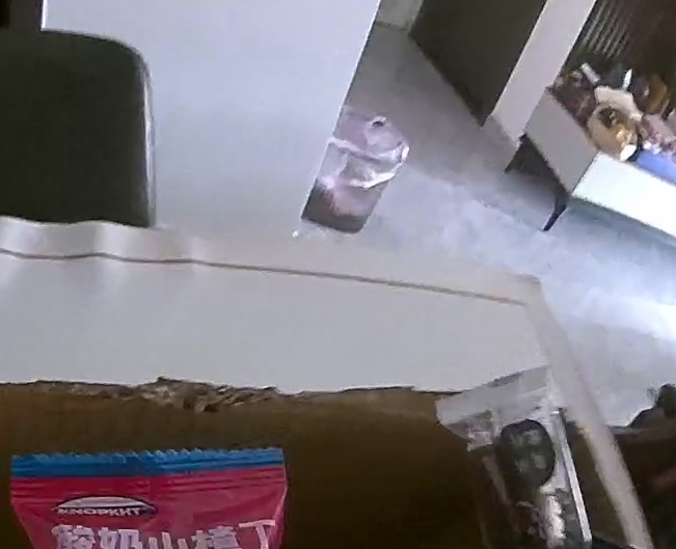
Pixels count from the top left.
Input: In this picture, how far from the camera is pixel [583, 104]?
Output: 2.09 meters, roughly.
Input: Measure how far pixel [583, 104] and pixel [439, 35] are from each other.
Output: Somewhere around 1.20 meters.
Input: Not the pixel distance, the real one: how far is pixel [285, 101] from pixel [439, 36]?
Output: My estimate is 2.11 meters.
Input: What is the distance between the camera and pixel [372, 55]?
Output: Estimated at 2.95 meters.
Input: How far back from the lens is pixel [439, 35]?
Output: Estimated at 3.08 meters.
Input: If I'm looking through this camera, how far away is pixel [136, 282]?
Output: Depth: 0.40 meters.
